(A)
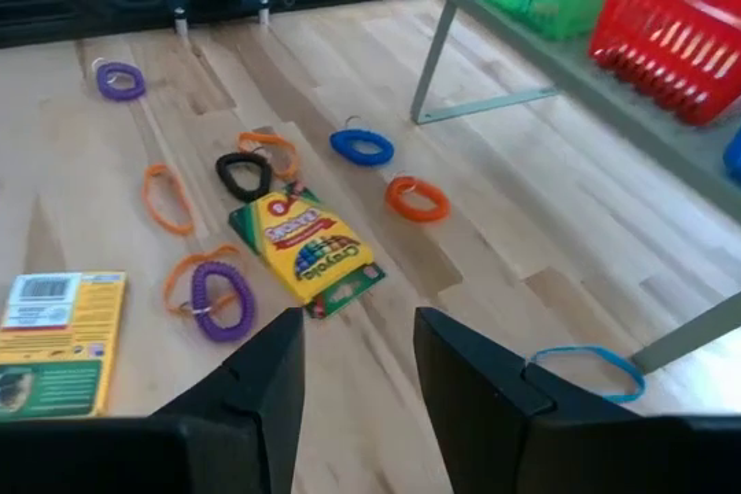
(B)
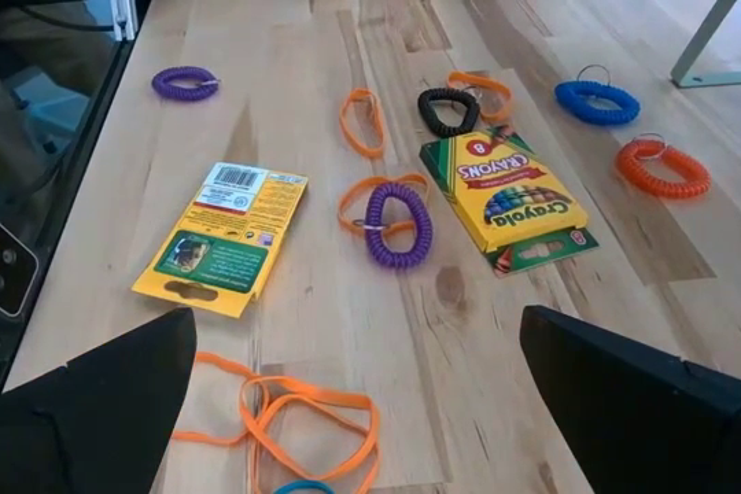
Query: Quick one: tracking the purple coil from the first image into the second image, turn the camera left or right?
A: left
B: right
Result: B
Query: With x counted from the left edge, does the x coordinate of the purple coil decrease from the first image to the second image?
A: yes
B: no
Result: B
